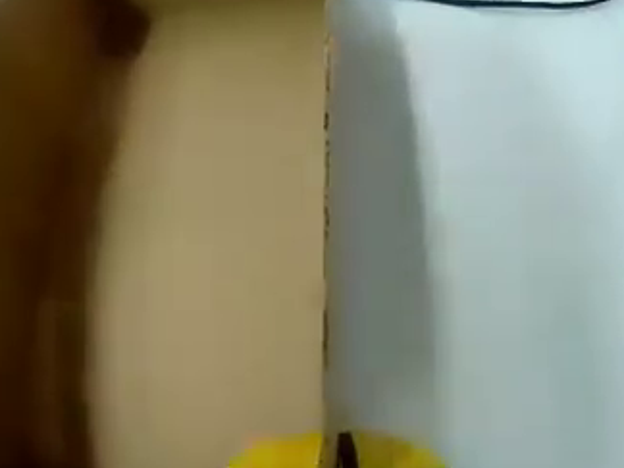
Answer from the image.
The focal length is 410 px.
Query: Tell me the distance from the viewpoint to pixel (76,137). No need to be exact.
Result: 0.19 meters
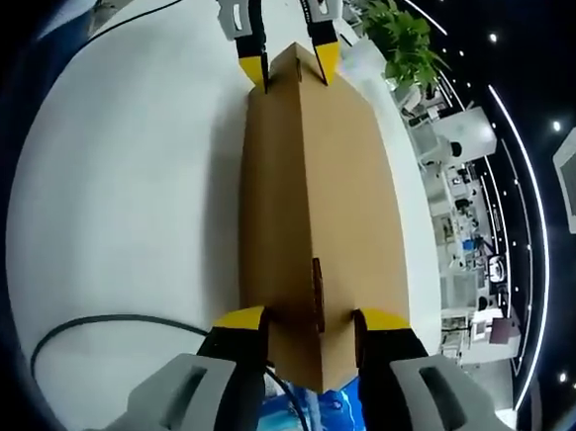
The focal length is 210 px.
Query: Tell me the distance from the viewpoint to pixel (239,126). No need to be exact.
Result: 0.21 meters
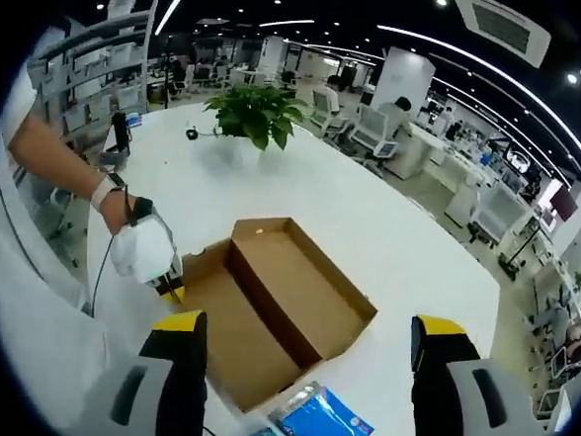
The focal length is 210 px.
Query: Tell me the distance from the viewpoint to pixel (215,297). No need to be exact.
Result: 0.40 meters
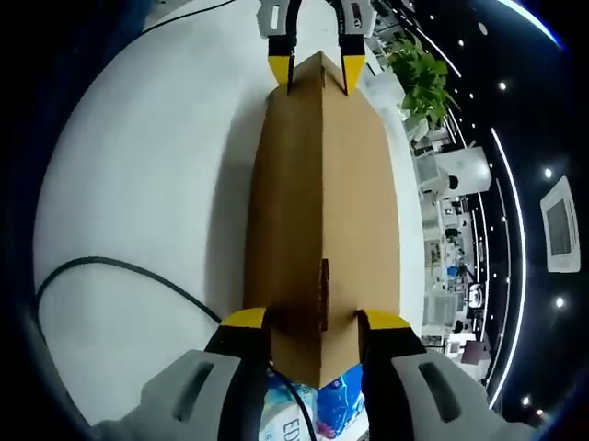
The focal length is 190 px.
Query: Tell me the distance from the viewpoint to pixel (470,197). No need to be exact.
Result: 4.17 meters
